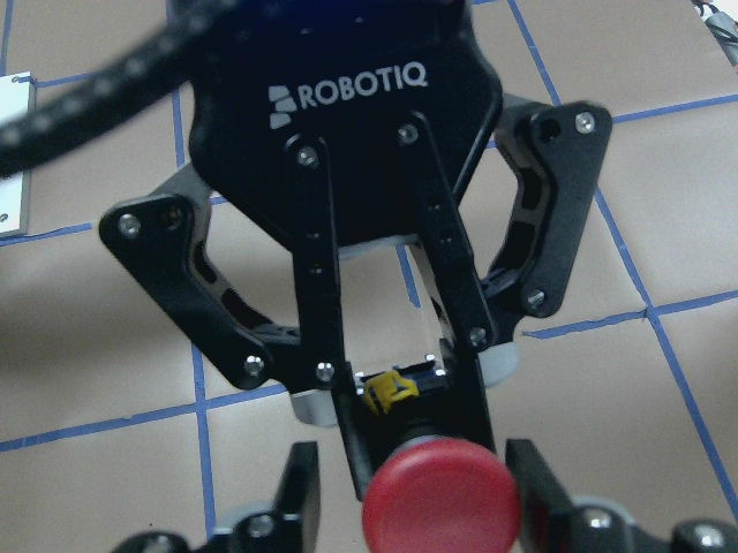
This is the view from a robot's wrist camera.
Distance from camera to the cap near <441, 501>: does it exceed 6 cm? Answer in JSON. Answer: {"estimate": true}
is the spot at <604, 376> closer than 100 cm to the camera
Answer in JSON. Answer: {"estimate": true}
How much farther from the camera is the spot at <691, 500> than the spot at <436, 514> (centimeters)? Answer in JSON. Answer: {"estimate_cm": 35.9}
Of the spot at <624, 423> and the spot at <472, 416>, is the latter farther from the camera? Answer in JSON. Answer: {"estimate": false}
Quick one: depth of the spot at <150, 292> (centimeters)? Answer in JSON. Answer: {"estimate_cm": 14.2}
Work out how far the spot at <688, 499> is from the camera's viewpoint. Answer in centimeters. Answer in JSON. Answer: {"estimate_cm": 49.3}
